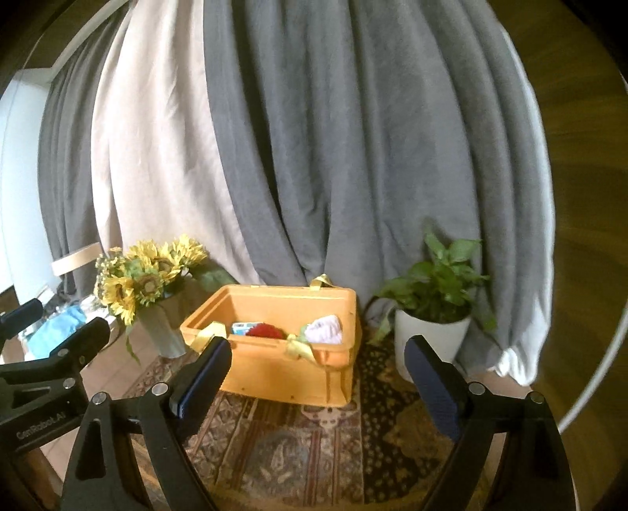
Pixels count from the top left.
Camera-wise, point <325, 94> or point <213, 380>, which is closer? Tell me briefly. From the camera's viewpoint, the closer of point <325, 94> and point <213, 380> is point <213, 380>.
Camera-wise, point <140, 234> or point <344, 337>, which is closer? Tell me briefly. From the camera's viewpoint, the closer of point <140, 234> and point <344, 337> is point <344, 337>.
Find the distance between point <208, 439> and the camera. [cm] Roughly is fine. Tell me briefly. In this image, the depth of point <208, 439> is roughly 29 cm.
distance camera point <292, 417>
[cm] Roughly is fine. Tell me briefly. Along the camera's viewing axis, point <292, 417> is 35 cm out.
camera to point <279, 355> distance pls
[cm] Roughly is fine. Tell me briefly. Measured from the camera, point <279, 355> is 34 cm away.
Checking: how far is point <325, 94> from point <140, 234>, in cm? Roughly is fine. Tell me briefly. In the real scene, point <325, 94> and point <140, 234> are separated by 56 cm, point to point.
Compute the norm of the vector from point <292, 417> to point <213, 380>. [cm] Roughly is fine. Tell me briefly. Going straight from point <292, 417> to point <213, 380> covers 33 cm.
